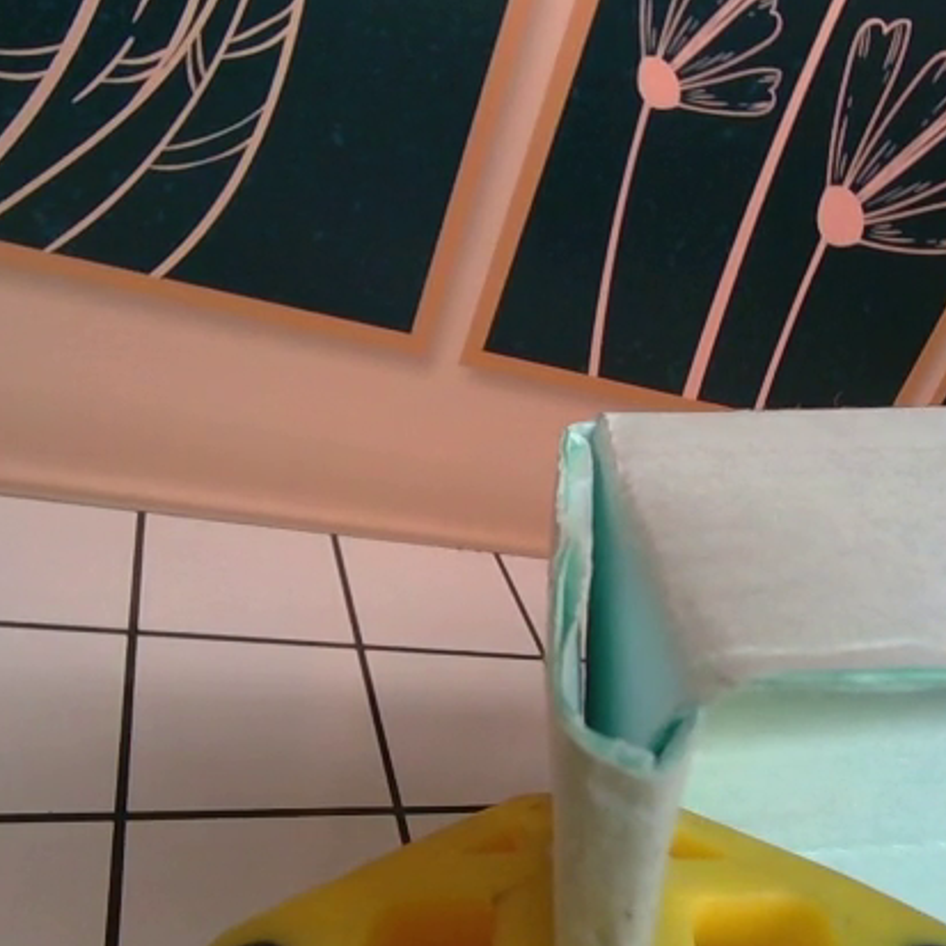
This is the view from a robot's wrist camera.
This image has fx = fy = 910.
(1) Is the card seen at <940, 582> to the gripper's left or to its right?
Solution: right
